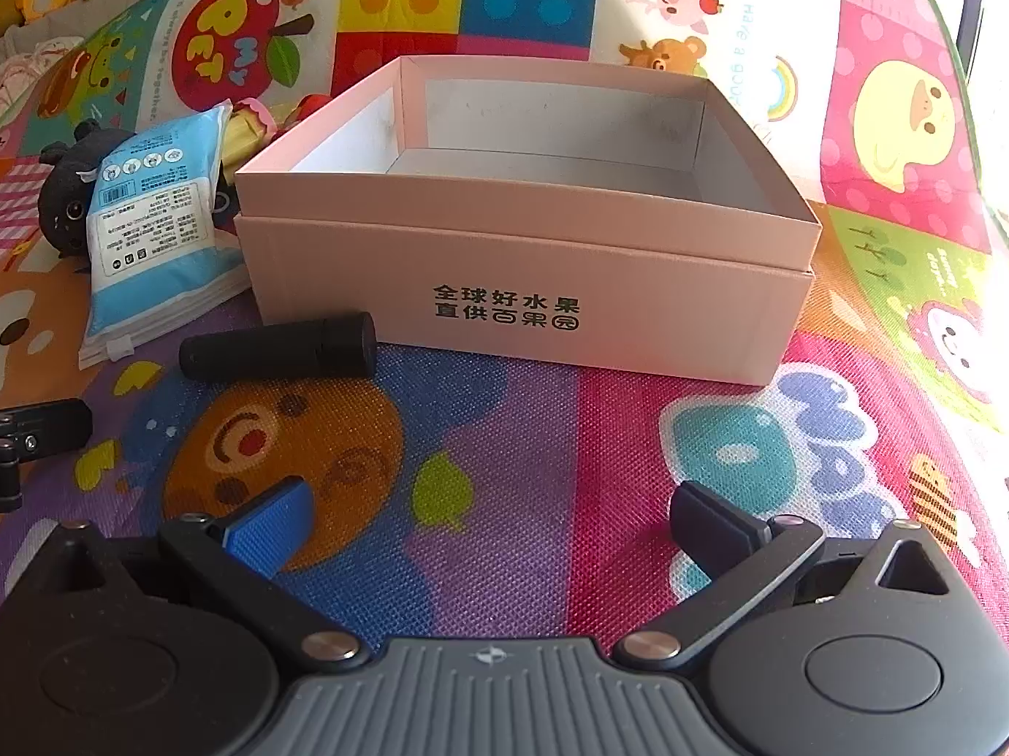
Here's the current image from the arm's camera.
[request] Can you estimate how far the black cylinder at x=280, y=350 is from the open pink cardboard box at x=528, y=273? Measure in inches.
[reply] 3.5 inches
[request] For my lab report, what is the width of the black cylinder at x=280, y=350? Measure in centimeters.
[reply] 2.0 centimeters
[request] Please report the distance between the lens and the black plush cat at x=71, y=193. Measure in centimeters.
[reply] 21.4 centimeters
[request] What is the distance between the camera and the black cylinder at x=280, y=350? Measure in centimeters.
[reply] 18.0 centimeters
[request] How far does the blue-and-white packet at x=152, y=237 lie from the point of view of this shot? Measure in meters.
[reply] 0.195 meters
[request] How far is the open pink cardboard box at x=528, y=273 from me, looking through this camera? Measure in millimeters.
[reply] 170 millimeters
